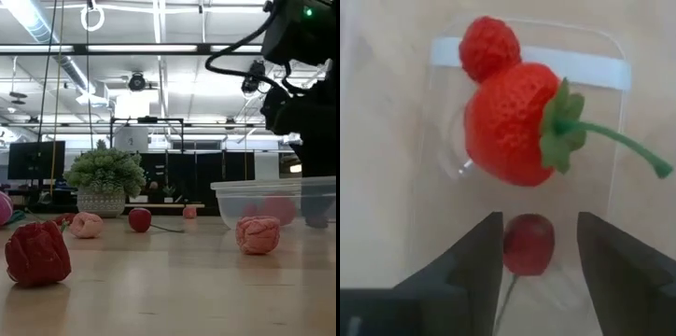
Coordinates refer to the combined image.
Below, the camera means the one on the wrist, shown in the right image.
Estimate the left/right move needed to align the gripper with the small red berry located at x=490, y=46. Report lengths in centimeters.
Left by 1.9 cm
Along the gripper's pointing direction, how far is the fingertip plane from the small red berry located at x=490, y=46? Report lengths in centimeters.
1.7 cm
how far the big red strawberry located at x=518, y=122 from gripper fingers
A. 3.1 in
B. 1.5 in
B. 1.5 in
